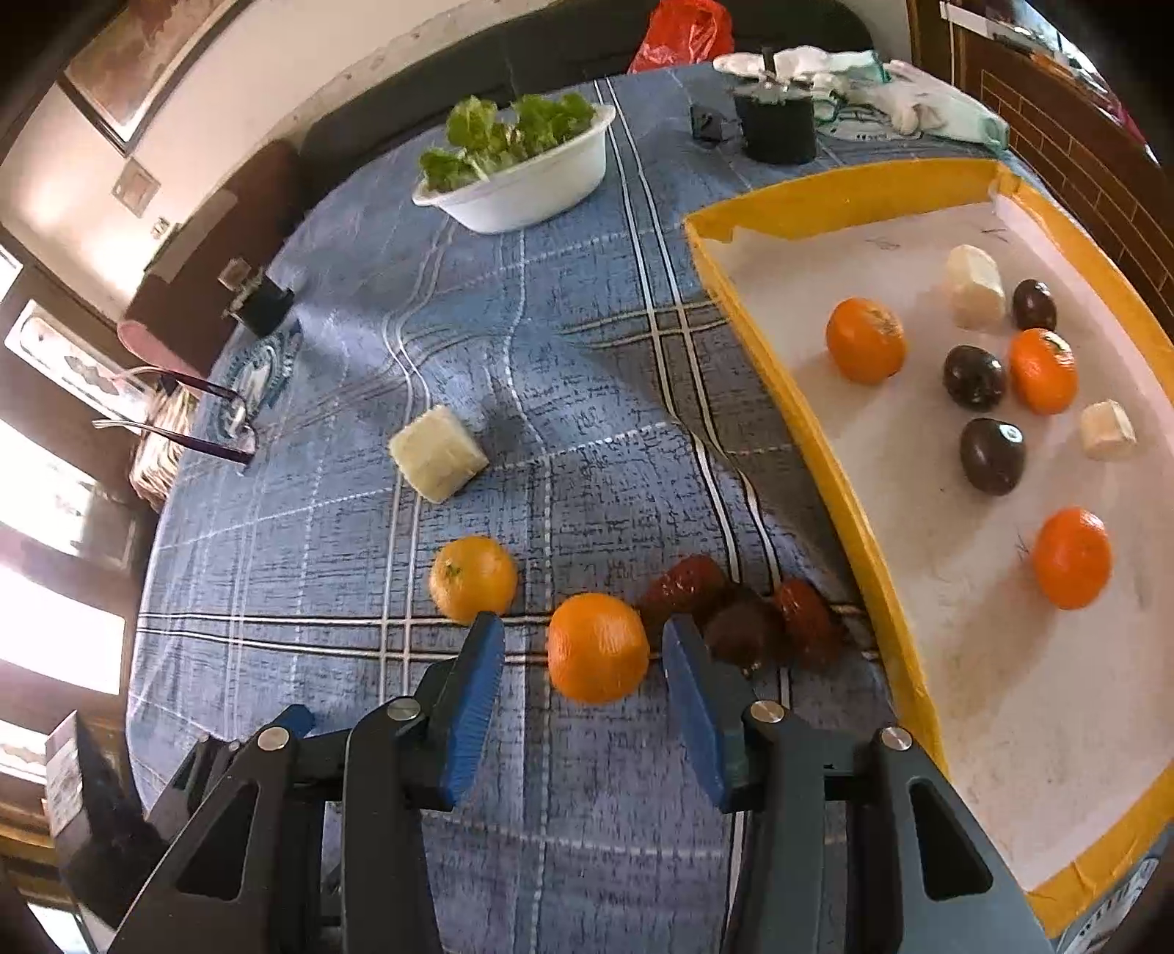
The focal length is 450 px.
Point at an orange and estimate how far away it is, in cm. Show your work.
Position in the image: (596, 643)
Edges: (547, 648), (649, 648)
Apparent size = 649 - 547 = 102 px
Physical size ≈ 3.2 cm
Depth = focal length × physical size / apparent size = 450 × 3.2 / 102 = 14.1 cm
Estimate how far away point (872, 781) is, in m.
0.058
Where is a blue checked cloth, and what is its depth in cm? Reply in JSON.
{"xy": [633, 439], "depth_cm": 16.5}
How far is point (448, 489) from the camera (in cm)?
19.8
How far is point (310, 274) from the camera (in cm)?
38.7
